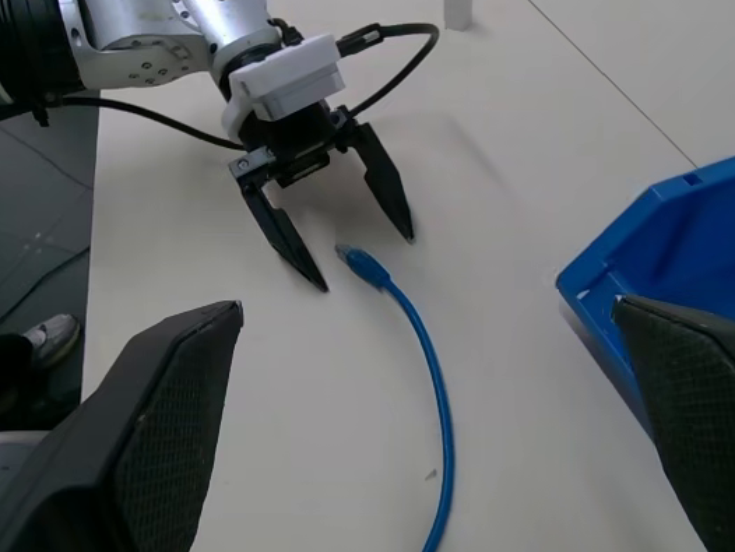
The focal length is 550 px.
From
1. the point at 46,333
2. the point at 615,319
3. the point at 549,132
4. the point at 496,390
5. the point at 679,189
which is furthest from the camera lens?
the point at 46,333

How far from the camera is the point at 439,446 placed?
262 mm

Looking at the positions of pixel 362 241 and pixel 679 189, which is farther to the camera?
pixel 362 241

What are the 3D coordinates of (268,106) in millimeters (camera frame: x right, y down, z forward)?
(-46, -80, 262)

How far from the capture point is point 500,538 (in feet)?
0.776

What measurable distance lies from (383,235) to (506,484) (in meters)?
0.159

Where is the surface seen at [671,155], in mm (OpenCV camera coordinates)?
(199, -79, 356)

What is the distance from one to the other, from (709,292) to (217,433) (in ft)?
0.907

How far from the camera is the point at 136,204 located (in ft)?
1.243

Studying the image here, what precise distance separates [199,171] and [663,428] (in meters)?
0.358

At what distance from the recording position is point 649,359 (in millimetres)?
92

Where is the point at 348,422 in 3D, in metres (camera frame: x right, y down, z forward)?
(-0.009, 0.072, 0.273)

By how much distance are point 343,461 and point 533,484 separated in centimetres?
8.7

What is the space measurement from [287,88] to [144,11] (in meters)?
0.107

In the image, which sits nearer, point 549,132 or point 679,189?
point 679,189

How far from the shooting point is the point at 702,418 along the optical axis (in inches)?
2.99

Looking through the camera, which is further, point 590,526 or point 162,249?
point 162,249

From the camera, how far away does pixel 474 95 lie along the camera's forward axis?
0.411 metres

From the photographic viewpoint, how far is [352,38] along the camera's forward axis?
32.8 cm

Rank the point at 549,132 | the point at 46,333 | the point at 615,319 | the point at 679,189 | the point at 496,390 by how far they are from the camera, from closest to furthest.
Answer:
1. the point at 615,319
2. the point at 679,189
3. the point at 496,390
4. the point at 549,132
5. the point at 46,333

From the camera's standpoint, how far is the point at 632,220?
219 millimetres

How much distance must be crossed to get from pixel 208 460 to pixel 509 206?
292 millimetres

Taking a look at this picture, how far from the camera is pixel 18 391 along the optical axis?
1.043 m
